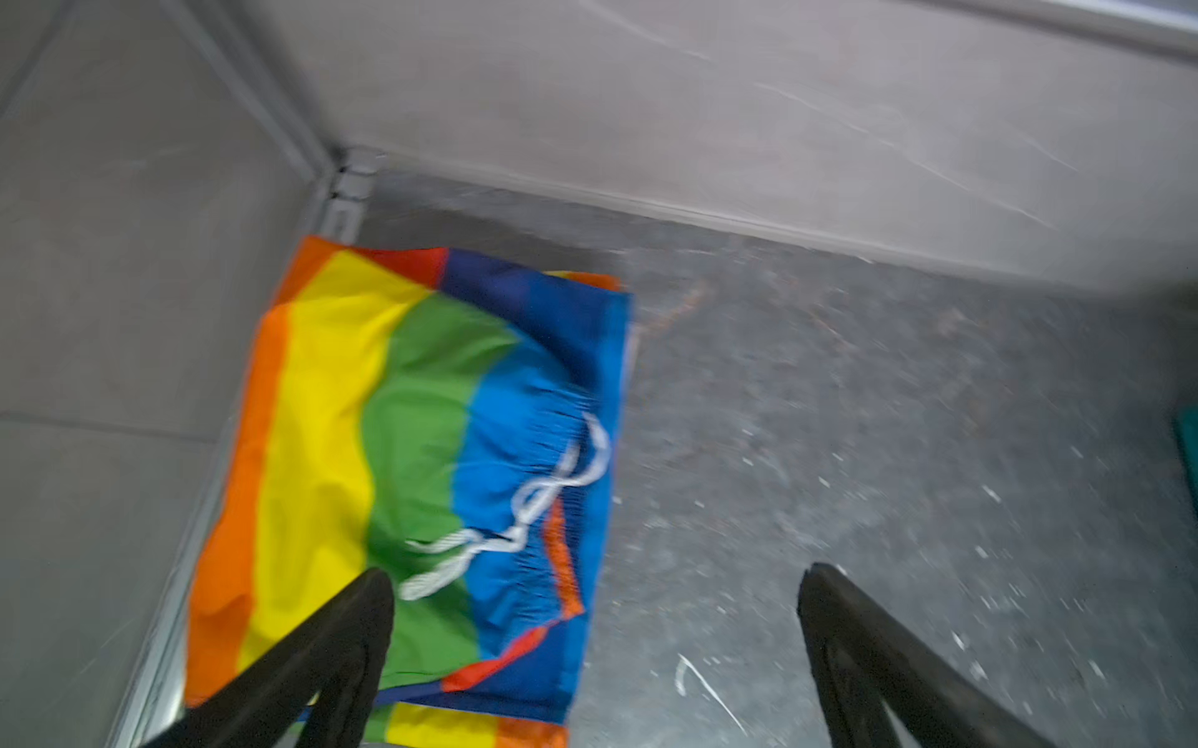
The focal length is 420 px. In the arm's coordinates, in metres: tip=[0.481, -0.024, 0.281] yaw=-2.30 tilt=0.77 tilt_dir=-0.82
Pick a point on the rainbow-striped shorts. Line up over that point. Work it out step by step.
Rainbow-striped shorts: pixel (422, 453)
Going straight down, the gripper lands at: (567, 531)
Error right in the picture ~ -0.090 m
Error up in the picture ~ 0.045 m
Picture right, in the arm's axes = (cos(yaw), sin(yaw)) = (cos(-2.30), sin(-2.30)) = (-0.666, -0.746)
Picture up, in the arm's axes = (-sin(yaw), cos(yaw)) = (0.746, -0.666)
Move = error right * picture right + error up * picture up = -0.090 * (-0.666, -0.746) + 0.045 * (0.746, -0.666) = (0.094, 0.037) m
New position = tip + move = (0.481, -0.024) + (0.094, 0.037) = (0.575, 0.013) m
Distance to move = sqrt(0.094**2 + 0.037**2) = 0.101 m
Lined up already (within 0.02 m)? 0.101 >= 0.02, so no
